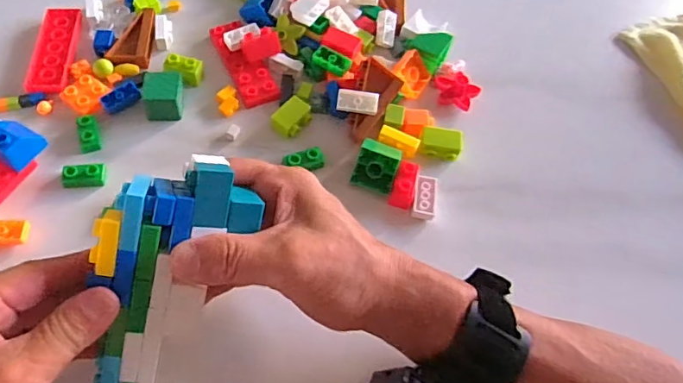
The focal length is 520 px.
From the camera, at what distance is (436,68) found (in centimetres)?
47.0

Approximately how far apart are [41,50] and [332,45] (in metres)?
0.262

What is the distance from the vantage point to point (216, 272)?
0.264m

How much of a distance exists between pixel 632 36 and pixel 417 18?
0.701 ft

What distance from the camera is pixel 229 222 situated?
0.921ft

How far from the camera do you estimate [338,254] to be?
0.911 feet

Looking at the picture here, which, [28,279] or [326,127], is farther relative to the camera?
[326,127]

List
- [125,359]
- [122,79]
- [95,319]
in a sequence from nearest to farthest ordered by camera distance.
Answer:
[95,319], [125,359], [122,79]

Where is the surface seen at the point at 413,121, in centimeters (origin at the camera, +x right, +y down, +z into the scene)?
(5.8, -6.0, 43.9)

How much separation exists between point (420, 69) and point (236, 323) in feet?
0.881

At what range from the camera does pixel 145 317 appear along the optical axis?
0.278 metres

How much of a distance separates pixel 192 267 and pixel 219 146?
0.565 ft

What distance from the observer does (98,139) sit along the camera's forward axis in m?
0.394

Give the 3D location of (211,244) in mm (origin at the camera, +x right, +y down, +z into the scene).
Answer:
(-67, 27, 265)

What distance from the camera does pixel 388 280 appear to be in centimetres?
29.1

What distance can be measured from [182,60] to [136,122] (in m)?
0.066

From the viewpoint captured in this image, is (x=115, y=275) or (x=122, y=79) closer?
(x=115, y=275)

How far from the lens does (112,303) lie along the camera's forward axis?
0.863 feet

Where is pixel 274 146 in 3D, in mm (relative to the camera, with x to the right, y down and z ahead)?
(-57, -38, 426)

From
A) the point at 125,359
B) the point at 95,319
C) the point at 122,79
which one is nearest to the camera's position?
the point at 95,319

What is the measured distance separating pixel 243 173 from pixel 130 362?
0.122 meters

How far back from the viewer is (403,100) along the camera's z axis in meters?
0.460
